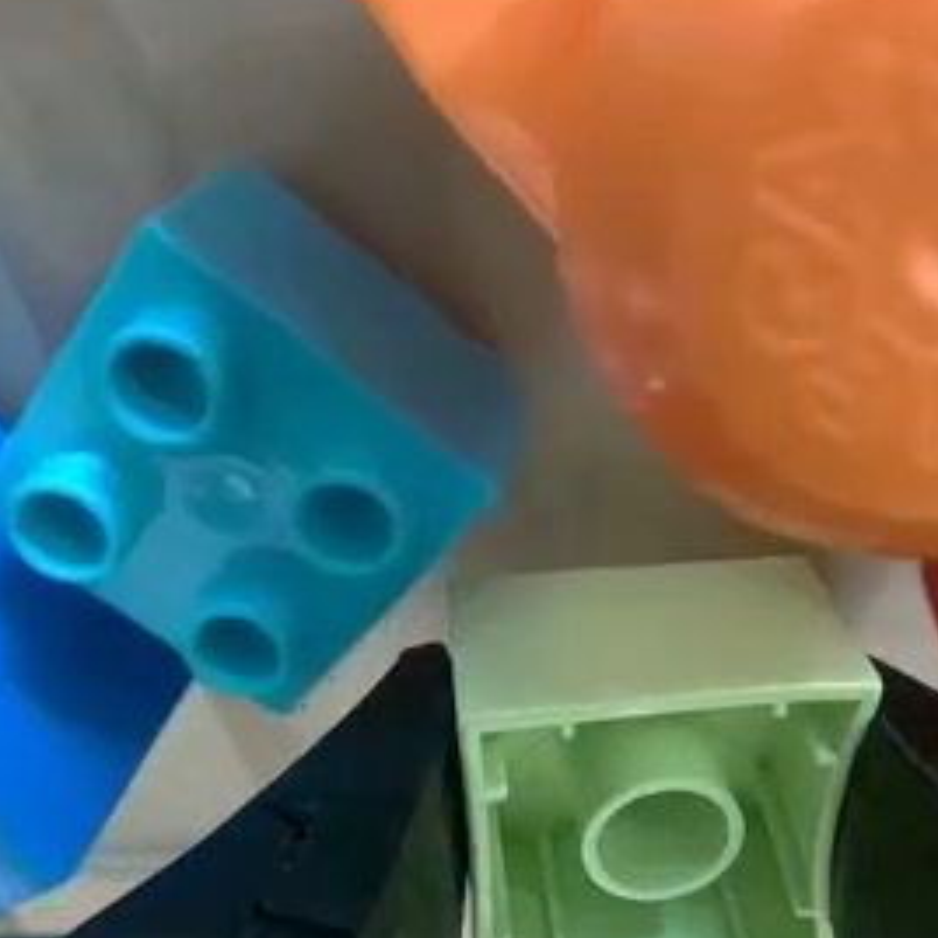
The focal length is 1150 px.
Looking from the camera, where would a wedge on the light green brick seen at column 666, row 680 stop it from drifting sideways into the small teal brick seen at column 260, row 449, right or left? -> left
Which direction, right or left, must x grow across the image so that the small teal brick seen at column 260, row 449 gets a smaller x than the light green brick seen at column 666, row 680? -> right
